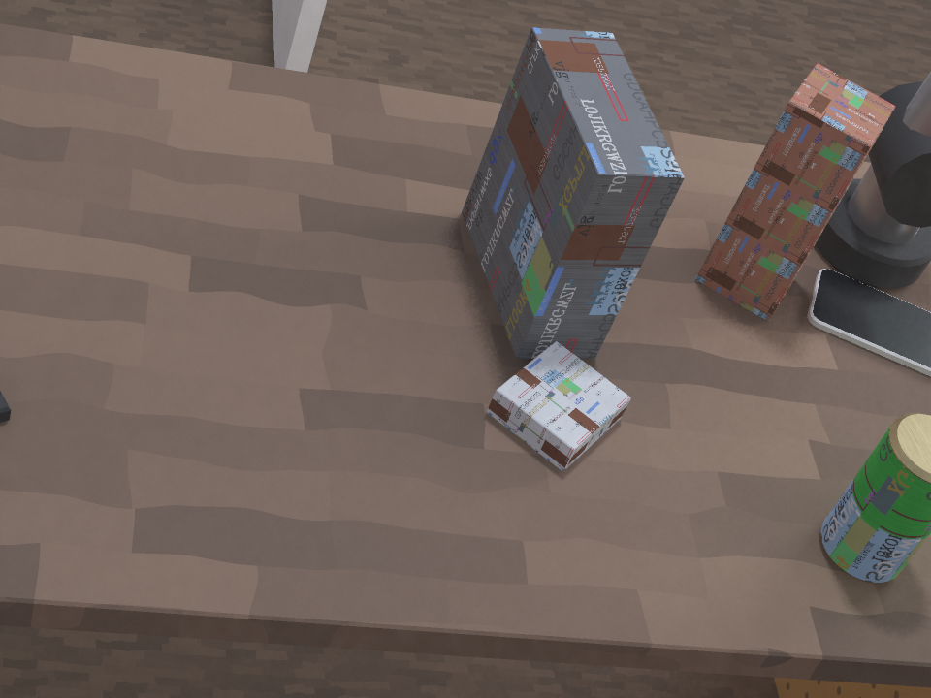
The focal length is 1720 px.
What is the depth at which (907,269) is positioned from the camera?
148.3cm

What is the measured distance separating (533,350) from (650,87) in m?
1.73

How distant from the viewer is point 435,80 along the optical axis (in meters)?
2.80

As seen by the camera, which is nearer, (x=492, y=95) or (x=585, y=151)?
(x=585, y=151)

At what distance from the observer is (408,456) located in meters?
1.21

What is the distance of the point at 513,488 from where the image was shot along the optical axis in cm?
122.1

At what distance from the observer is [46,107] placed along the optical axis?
4.448 feet

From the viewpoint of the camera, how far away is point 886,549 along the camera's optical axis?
1222 millimetres

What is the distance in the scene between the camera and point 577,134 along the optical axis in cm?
120.8

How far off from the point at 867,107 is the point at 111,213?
0.58 m

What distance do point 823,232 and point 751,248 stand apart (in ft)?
0.44

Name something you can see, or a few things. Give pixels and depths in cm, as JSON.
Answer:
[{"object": "can", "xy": [884, 505], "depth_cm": 120.0}]

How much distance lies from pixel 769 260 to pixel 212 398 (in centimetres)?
47.5

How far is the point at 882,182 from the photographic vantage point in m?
1.43

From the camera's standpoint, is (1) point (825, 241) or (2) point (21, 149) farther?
(1) point (825, 241)

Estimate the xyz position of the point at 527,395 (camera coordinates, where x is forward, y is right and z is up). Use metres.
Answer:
(1.250, 0.045, -0.034)

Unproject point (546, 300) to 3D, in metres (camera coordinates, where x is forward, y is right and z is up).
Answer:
(1.266, 0.060, 0.036)
